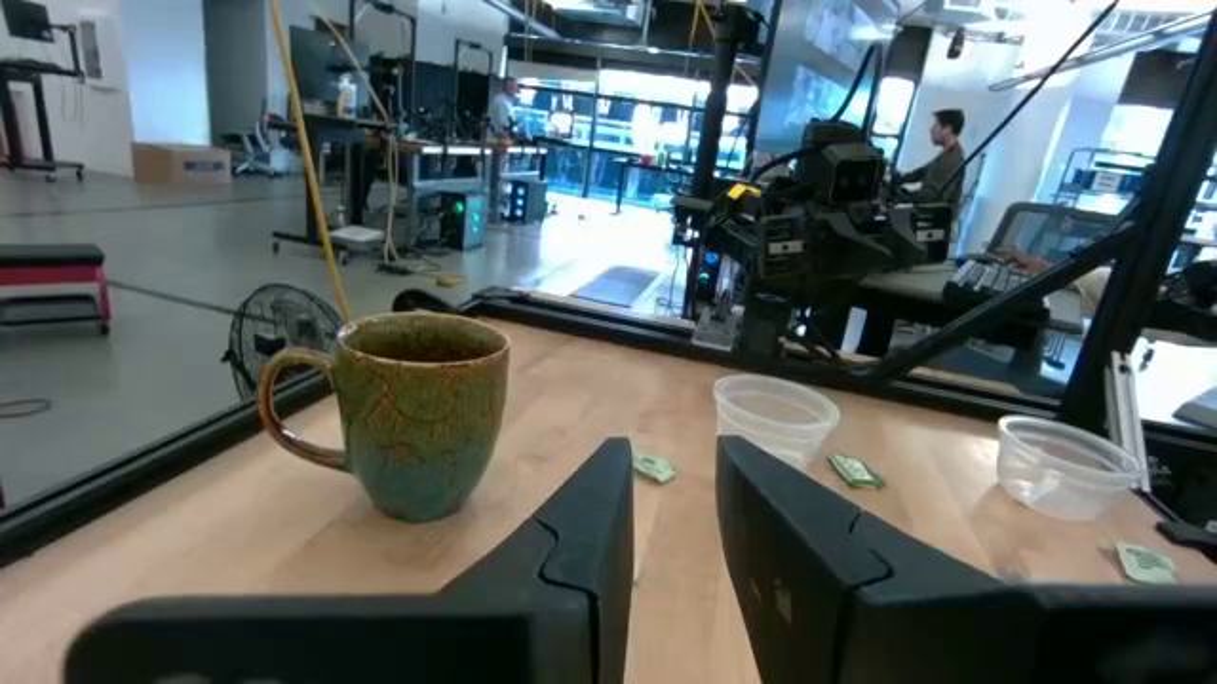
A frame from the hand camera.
| the mug at pixel (415, 369) real width | 6 in |
| the mug at pixel (415, 369) camera depth | 13 in |
